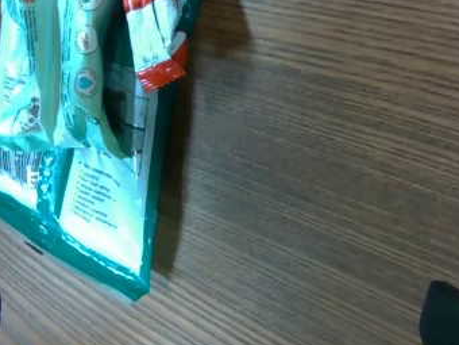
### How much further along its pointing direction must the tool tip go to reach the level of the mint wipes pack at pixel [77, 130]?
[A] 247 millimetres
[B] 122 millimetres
B

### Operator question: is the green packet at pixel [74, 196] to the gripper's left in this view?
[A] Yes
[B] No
A

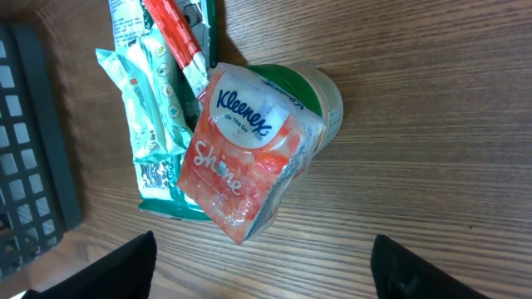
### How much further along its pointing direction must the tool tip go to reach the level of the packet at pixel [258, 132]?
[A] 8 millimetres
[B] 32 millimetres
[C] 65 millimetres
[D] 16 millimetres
B

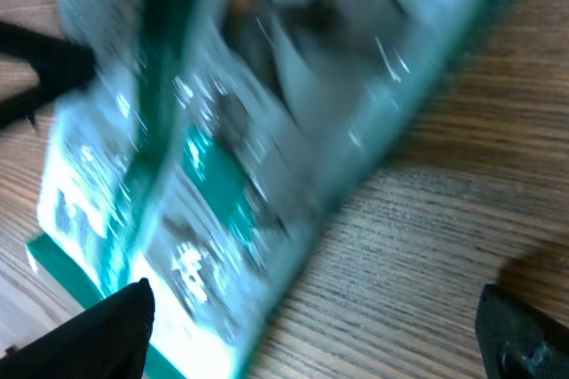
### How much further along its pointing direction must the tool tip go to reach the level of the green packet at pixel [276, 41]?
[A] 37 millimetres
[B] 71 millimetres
A

